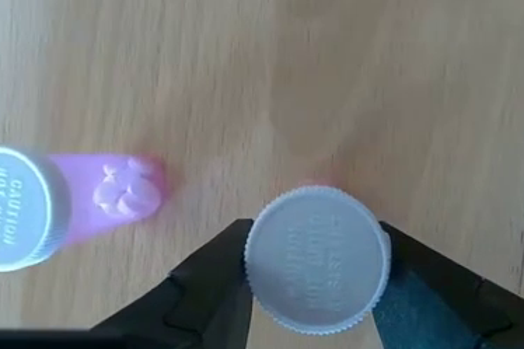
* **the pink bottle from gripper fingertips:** 2.5 inches
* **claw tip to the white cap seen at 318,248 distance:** 1.0 inches
